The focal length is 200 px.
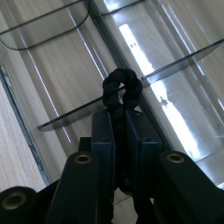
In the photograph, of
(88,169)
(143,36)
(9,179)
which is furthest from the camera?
(143,36)

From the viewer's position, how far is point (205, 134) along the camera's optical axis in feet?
0.47

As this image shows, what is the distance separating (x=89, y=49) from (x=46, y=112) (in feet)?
0.18

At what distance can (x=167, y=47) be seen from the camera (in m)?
0.15

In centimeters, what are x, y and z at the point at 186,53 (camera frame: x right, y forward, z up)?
(5.4, 15.1, 4.3)

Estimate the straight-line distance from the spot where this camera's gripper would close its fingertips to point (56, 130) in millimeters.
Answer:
45

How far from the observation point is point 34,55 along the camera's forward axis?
13.9 centimetres

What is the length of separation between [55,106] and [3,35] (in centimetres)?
6.1

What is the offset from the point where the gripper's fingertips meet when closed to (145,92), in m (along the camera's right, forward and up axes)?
(0.021, 0.031, 0.020)

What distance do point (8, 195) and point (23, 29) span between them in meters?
0.12

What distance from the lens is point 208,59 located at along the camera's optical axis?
15.2 cm

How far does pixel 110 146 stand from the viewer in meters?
0.08

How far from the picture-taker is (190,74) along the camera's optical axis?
149 millimetres

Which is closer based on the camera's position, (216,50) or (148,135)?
(148,135)

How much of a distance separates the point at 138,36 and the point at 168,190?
0.386 feet

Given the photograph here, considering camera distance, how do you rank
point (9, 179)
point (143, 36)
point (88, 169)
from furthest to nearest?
point (143, 36), point (9, 179), point (88, 169)

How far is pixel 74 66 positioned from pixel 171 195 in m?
0.11

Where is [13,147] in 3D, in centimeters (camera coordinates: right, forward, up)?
(-6.5, 12.9, -2.4)

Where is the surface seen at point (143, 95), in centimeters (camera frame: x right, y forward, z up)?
(2.1, 14.2, 1.1)

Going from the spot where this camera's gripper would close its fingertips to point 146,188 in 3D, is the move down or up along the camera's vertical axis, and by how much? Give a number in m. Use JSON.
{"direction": "down", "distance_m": 0.023}

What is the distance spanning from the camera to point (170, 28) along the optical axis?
153 mm

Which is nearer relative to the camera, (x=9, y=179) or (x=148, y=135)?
(x=148, y=135)

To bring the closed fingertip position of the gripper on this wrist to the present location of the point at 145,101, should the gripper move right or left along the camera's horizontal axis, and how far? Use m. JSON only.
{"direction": "right", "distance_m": 0.020}

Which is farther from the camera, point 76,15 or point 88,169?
point 76,15

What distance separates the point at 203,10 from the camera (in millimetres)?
158

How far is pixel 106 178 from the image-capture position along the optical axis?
0.256 feet

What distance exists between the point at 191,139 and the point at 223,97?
1.53 inches
